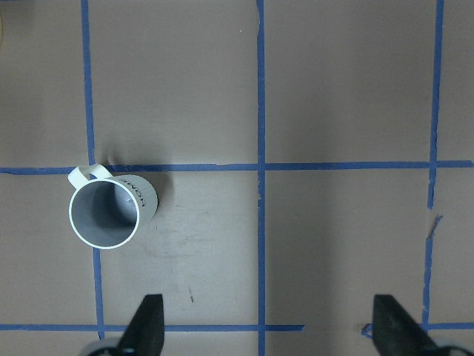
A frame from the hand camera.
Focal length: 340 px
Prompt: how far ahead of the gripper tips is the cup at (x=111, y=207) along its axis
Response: About 332 mm.

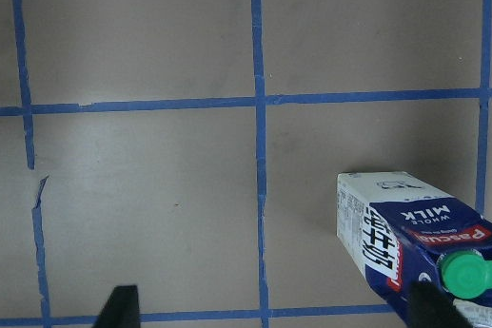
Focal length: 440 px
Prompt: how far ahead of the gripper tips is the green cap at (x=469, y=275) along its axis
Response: About 125 mm.

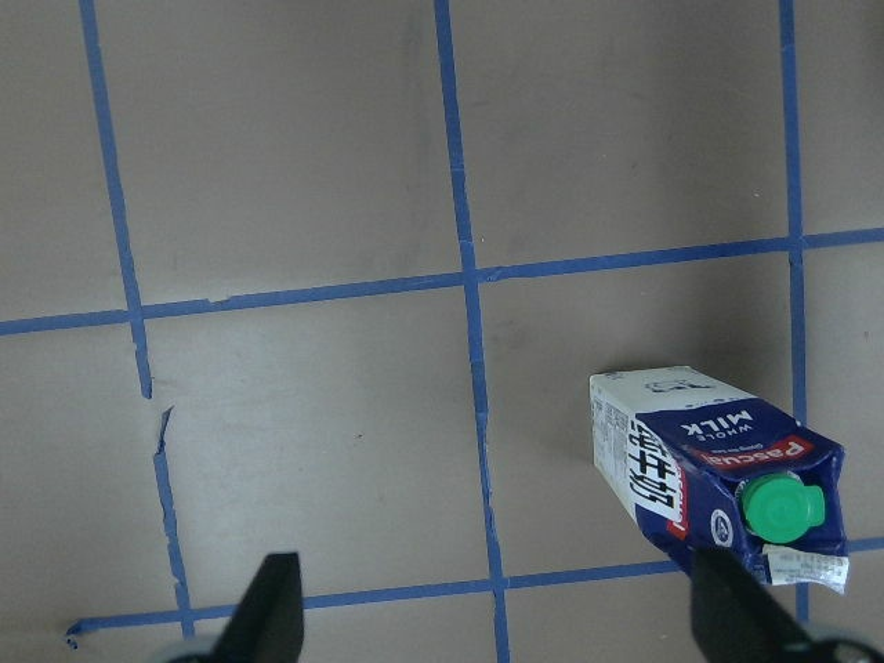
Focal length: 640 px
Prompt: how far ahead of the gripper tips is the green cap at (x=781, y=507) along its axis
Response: About 126 mm.

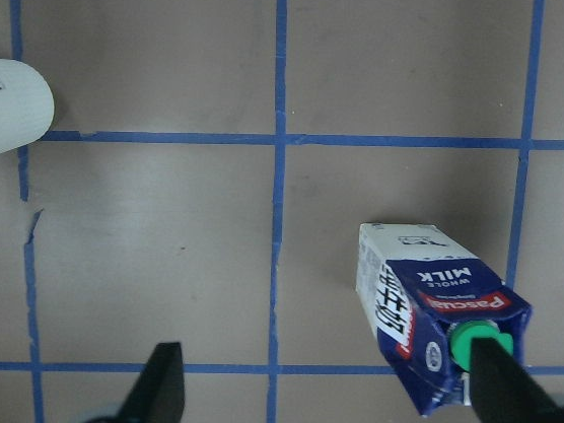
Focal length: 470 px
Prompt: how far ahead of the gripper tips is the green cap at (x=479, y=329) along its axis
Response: About 117 mm.

